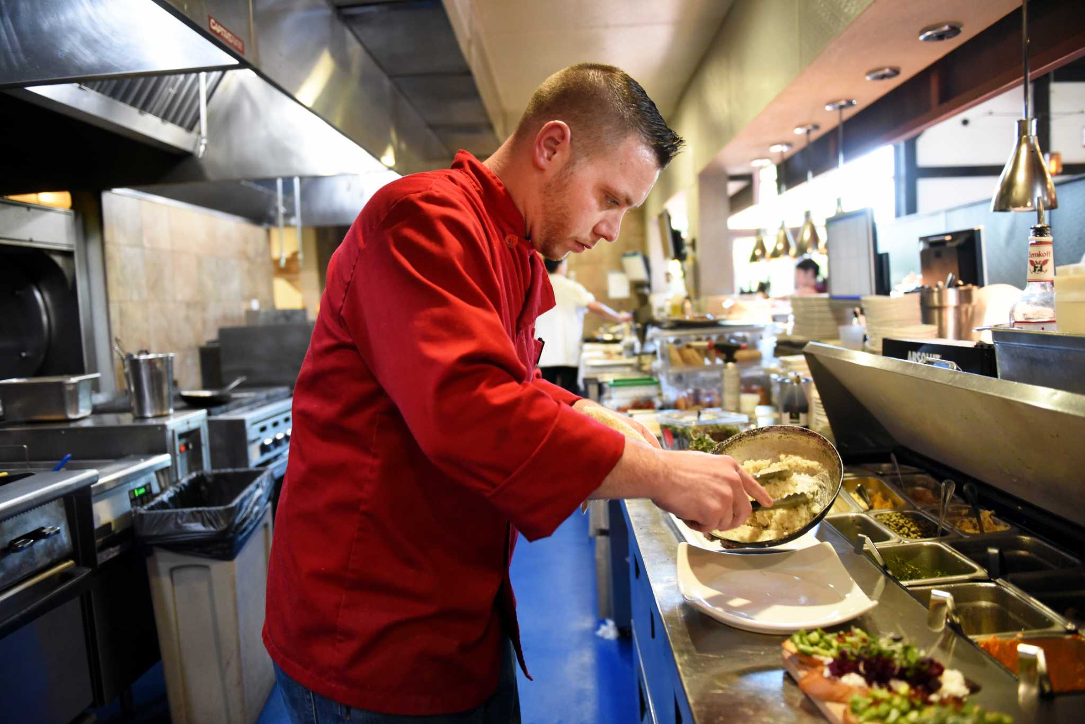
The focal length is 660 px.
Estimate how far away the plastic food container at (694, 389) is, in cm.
347.5
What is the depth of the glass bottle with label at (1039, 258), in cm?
163.1
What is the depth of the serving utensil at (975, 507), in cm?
165.8
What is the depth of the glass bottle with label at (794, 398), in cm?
270.1
